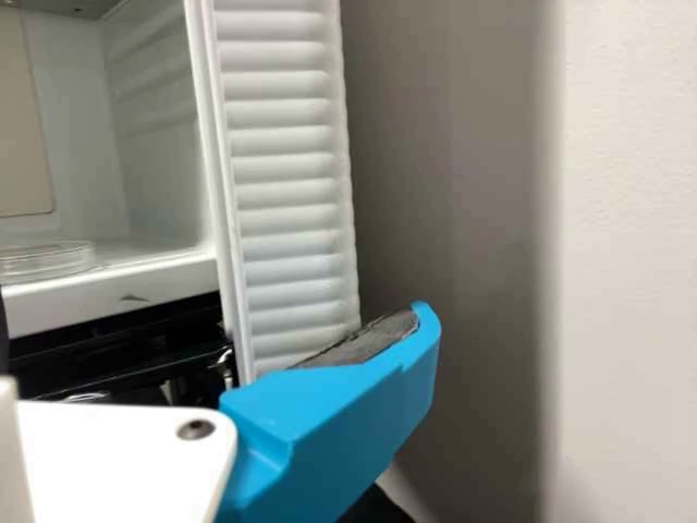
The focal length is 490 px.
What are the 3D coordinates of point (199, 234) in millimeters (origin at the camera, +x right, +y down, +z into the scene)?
(-159, -28, 527)

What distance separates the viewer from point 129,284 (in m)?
0.402

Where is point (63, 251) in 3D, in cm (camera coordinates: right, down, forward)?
(-22.3, -0.8, 38.7)

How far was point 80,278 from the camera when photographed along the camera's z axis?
1.256 ft

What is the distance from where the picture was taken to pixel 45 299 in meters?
0.365

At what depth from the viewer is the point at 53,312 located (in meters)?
0.369

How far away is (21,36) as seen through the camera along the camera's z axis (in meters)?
0.552

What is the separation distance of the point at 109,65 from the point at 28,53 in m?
0.084

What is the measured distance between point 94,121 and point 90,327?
34.2 centimetres

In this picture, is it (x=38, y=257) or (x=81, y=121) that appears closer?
(x=38, y=257)

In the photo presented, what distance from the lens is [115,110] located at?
61.2cm

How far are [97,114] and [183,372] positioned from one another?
0.386 meters

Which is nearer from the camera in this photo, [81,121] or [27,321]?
[27,321]

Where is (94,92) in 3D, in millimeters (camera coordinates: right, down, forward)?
(-313, -208, 610)

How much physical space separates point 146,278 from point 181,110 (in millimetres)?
192

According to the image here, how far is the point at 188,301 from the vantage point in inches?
17.08

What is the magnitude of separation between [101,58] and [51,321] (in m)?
0.386

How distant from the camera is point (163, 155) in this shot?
0.552m

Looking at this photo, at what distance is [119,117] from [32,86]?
9.5cm

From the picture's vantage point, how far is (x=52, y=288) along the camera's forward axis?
0.370 m
